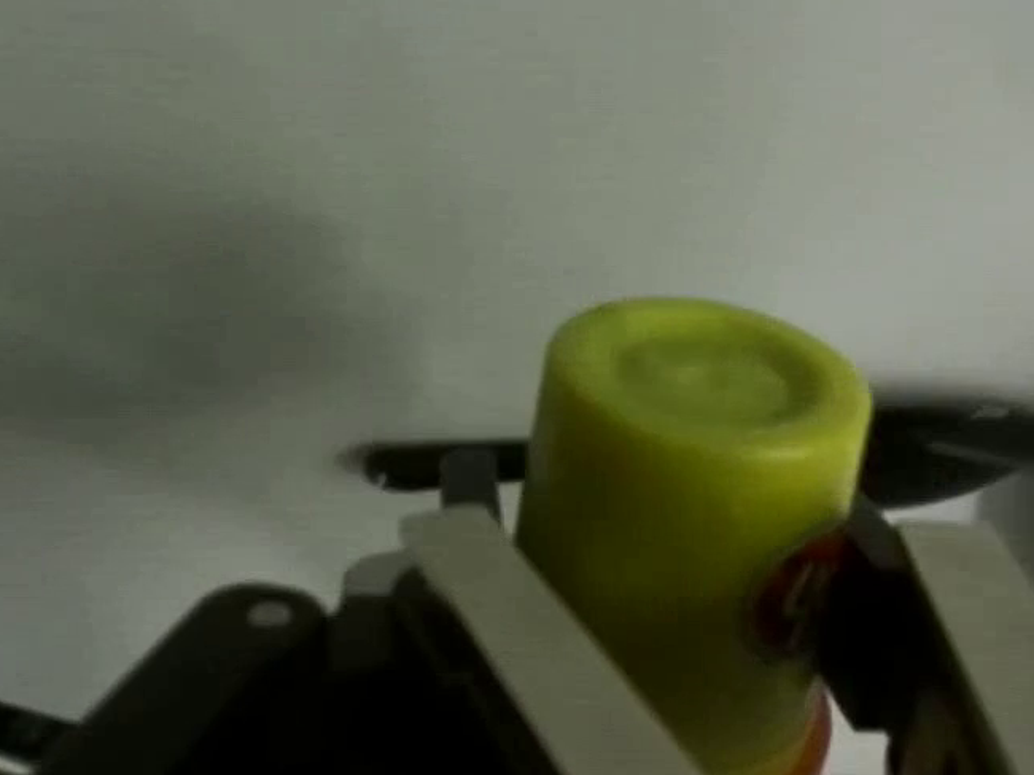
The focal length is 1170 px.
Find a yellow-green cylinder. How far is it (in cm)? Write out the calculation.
Pixel: (702, 408)
Endpoints: (518, 513), (813, 554)
Size in pixels = sqrt((813 - 518)**2 + (554 - 513)**2) = 298 px
Physical size ~ 3.4 cm
Depth = focal length * physical size / size in pixels = 1170 * 3.4 / 298 = 13.3 cm
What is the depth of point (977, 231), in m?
0.20
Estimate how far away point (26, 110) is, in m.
0.23
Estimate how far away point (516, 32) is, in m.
0.19
